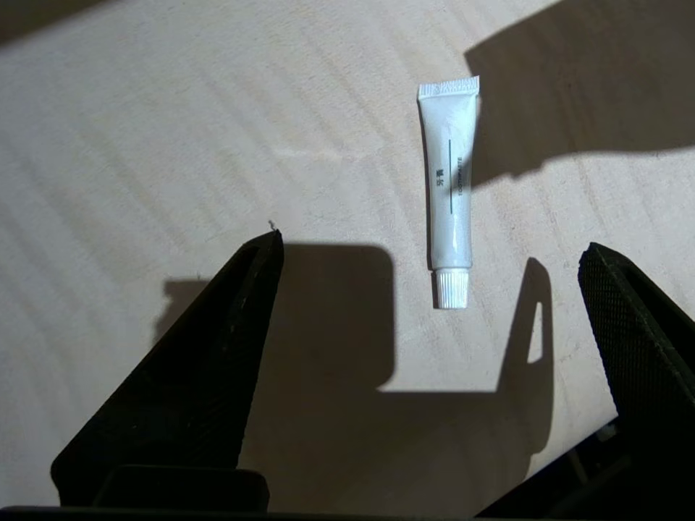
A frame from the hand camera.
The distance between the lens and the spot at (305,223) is fourteen centimetres.
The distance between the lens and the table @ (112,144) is fourteen centimetres.
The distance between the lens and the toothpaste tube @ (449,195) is fourteen centimetres.
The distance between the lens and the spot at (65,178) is fourteen centimetres.
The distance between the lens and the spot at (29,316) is fourteen centimetres.
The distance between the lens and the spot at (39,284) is fourteen centimetres.
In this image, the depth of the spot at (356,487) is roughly fourteen centimetres.
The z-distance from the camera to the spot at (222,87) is fourteen centimetres.
